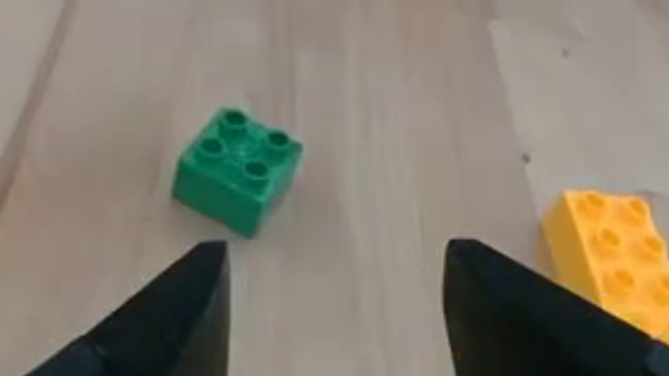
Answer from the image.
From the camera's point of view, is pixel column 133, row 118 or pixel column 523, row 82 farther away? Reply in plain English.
I think pixel column 523, row 82.

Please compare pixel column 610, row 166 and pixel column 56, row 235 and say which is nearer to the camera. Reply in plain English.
Should be pixel column 56, row 235.

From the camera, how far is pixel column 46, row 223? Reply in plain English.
Close to 223 mm.

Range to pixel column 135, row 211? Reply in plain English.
234 mm.

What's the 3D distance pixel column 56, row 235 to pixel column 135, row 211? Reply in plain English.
I'd say 25 mm.

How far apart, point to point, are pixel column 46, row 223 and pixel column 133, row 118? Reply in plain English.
Looks like 52 mm.

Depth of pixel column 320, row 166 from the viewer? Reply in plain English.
268 mm.

